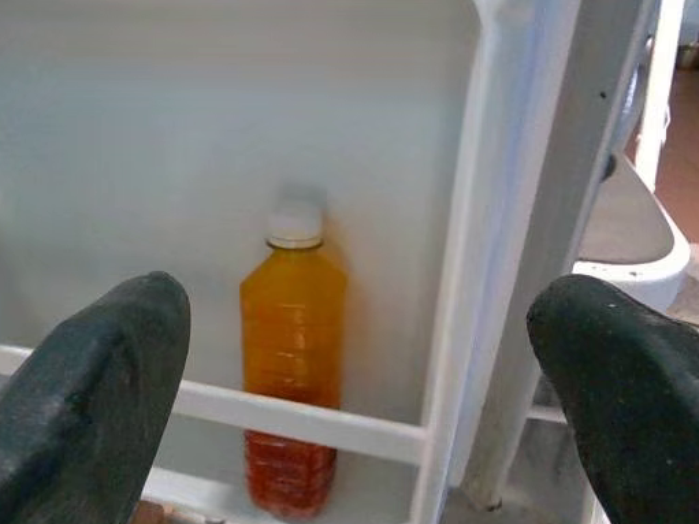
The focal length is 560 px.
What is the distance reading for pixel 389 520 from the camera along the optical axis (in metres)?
0.37

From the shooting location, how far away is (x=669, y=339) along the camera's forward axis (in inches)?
2.85

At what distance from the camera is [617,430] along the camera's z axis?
0.08 m

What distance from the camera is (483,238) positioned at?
0.23 m

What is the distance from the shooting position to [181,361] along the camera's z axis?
96 mm

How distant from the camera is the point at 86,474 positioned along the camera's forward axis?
59 mm

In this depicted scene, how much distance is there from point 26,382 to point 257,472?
330 millimetres

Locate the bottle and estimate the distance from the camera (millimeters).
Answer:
(293, 355), 316 millimeters

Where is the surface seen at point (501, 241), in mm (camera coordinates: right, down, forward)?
(67, -9, 247)

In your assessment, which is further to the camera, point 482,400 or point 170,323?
point 482,400

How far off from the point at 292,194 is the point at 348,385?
0.14 m

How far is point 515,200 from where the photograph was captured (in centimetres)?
23.9

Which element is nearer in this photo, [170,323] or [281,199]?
[170,323]

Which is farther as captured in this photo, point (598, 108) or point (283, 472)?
point (283, 472)

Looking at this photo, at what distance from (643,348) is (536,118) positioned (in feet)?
0.53

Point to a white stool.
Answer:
[628,236]

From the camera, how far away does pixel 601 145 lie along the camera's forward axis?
0.824 feet

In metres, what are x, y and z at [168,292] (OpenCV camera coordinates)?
(-0.031, 0.005, 0.093)

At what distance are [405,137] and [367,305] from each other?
0.11 m
